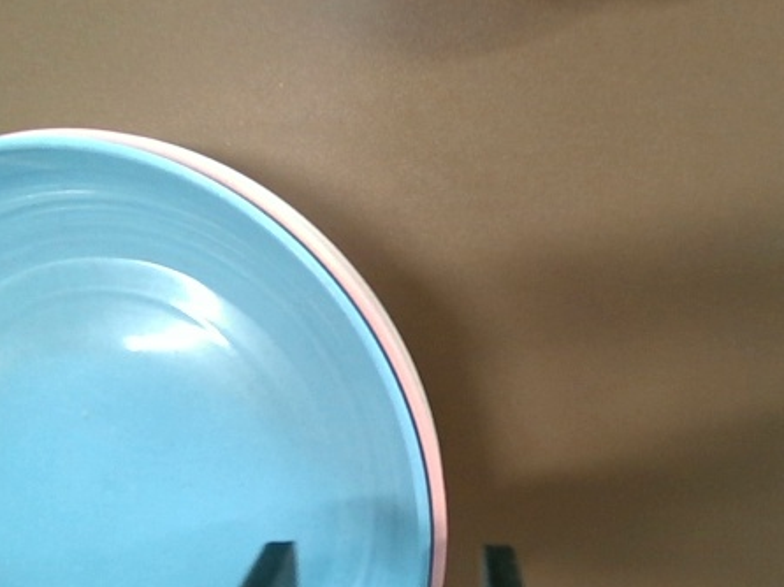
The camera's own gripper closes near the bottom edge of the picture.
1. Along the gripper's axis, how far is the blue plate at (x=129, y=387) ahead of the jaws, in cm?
4.6
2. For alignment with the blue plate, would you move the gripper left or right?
left
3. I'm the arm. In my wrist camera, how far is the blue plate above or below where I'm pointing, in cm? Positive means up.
3.9
